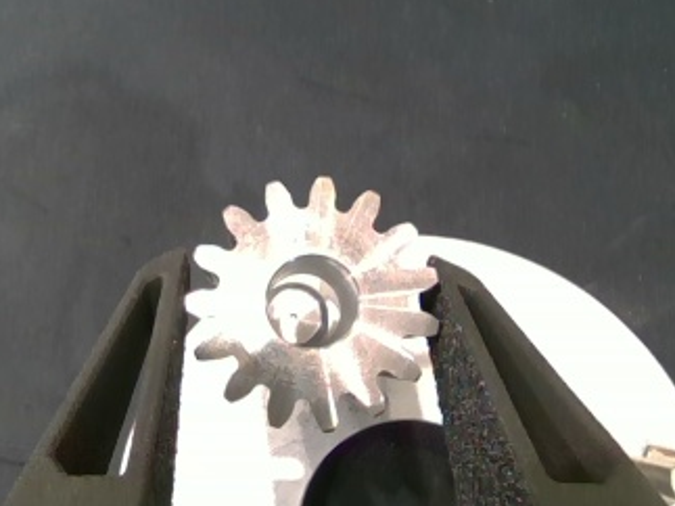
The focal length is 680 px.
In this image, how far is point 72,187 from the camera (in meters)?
0.17

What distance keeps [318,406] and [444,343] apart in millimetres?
23

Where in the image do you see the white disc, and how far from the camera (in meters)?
[586,371], 0.167 meters

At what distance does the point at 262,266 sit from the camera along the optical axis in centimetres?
10.5

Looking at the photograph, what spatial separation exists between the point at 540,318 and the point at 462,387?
0.07 metres

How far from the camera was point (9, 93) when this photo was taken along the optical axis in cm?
17.8

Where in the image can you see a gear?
(314,323)

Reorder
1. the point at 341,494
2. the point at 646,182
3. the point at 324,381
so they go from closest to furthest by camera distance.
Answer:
the point at 324,381 → the point at 341,494 → the point at 646,182

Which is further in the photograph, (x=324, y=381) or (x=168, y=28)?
(x=168, y=28)

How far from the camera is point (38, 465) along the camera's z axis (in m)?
0.07

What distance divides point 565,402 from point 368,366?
28mm

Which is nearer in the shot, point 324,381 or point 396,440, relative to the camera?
point 324,381

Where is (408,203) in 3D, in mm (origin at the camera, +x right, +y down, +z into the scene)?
(17, -12, 179)

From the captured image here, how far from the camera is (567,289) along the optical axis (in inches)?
6.69

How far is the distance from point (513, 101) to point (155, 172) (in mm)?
95

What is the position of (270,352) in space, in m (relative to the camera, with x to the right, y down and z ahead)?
(-0.010, 0.015, 0.103)

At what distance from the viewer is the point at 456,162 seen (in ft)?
0.60

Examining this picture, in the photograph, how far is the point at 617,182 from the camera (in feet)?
0.60

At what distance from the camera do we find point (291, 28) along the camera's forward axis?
0.19 metres
